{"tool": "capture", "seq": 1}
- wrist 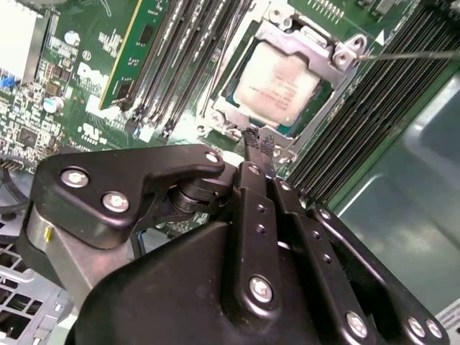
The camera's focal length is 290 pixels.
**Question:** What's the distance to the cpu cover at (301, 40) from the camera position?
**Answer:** The camera is 0.157 metres from the cpu cover at (301, 40).

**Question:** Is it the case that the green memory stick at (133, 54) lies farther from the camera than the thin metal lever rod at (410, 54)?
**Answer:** yep

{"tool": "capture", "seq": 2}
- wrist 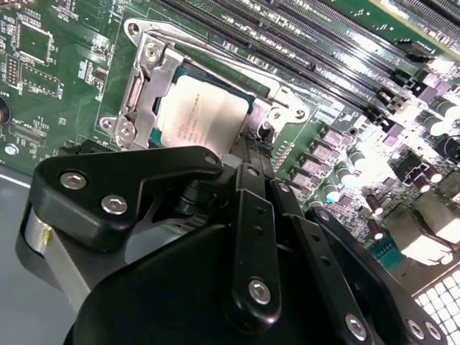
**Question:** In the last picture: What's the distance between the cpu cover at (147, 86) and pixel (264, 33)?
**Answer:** Somewhere around 0.063 metres.

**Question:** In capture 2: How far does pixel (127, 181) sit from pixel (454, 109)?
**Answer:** It's about 0.157 metres.

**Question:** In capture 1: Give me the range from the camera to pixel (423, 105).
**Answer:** Pixel (423, 105) sits about 0.183 metres away.

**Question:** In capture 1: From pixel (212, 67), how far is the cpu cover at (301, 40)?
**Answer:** Estimated: 0.054 metres.

